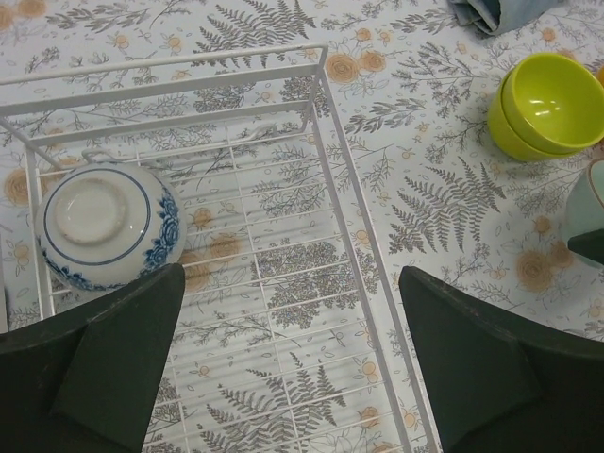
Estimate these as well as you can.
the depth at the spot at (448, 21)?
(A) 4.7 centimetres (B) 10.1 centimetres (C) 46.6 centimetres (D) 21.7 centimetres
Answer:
C
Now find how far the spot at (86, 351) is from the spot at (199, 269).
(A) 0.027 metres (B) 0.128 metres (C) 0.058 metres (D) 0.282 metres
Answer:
D
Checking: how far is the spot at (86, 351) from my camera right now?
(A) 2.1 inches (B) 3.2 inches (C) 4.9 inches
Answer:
B
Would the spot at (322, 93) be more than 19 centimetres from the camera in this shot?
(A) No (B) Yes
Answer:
B
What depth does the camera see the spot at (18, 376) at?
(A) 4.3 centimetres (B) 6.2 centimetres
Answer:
B
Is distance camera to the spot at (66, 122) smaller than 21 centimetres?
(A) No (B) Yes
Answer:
A
